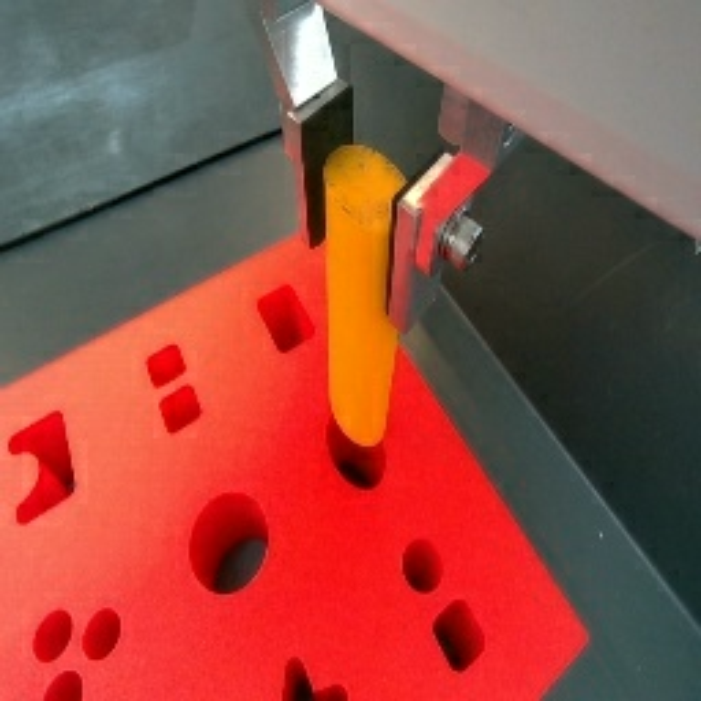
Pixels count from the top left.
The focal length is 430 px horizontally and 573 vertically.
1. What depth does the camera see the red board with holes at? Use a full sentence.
The estimated depth of the red board with holes from the camera is 198 millimetres.
